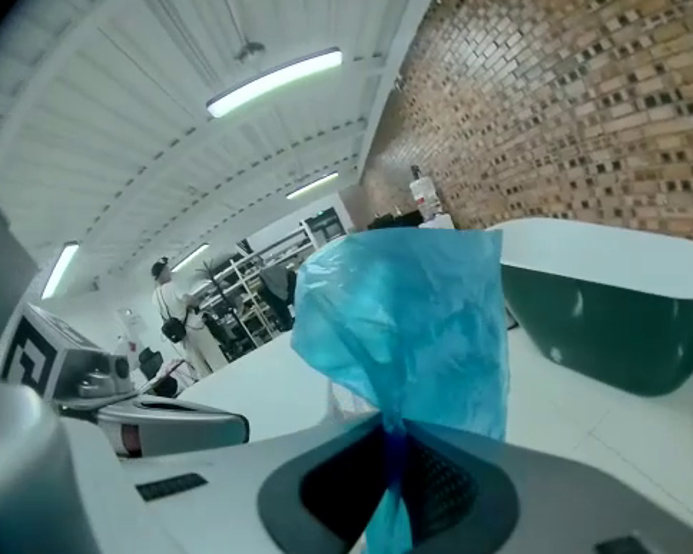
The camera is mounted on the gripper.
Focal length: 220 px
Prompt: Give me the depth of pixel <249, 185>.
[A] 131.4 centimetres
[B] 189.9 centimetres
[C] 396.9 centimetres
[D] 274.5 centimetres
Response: [C]

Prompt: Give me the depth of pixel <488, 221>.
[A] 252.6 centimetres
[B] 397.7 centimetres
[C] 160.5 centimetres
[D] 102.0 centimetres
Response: [C]

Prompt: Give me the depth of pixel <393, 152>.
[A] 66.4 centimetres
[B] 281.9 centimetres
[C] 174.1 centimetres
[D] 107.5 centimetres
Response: [B]

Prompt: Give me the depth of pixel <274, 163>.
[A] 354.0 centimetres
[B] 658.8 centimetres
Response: [A]

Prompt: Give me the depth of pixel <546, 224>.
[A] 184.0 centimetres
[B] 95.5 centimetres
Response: [B]

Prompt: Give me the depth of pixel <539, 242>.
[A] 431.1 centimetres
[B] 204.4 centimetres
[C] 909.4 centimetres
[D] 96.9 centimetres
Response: [D]

